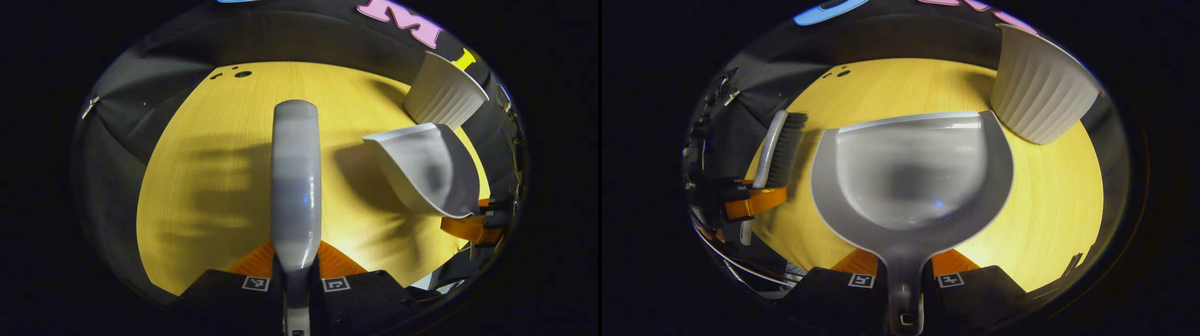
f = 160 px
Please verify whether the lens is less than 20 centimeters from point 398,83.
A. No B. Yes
A. No
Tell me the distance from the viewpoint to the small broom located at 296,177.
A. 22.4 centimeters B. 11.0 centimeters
B. 11.0 centimeters
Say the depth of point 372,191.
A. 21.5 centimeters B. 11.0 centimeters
A. 21.5 centimeters
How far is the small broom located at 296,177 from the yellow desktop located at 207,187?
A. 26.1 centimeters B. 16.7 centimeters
B. 16.7 centimeters
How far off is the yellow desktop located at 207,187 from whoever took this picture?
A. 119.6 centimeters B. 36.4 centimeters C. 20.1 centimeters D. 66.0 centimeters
C. 20.1 centimeters
